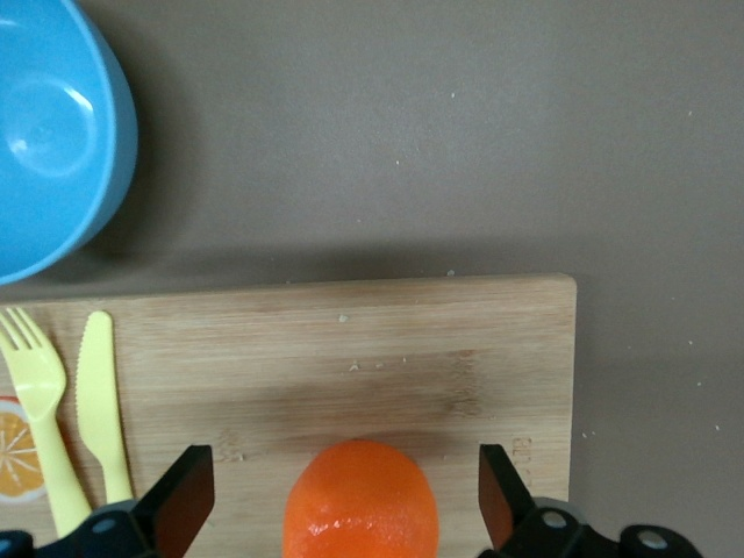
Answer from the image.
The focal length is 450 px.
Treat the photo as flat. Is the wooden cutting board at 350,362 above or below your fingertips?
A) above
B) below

A

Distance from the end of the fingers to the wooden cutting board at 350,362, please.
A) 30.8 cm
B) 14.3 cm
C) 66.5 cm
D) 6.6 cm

D

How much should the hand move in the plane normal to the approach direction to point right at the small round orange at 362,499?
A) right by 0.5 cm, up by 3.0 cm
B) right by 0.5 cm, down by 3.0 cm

B

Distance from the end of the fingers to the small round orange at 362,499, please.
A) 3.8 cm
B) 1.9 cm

A

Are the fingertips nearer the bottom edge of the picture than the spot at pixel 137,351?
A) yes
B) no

A

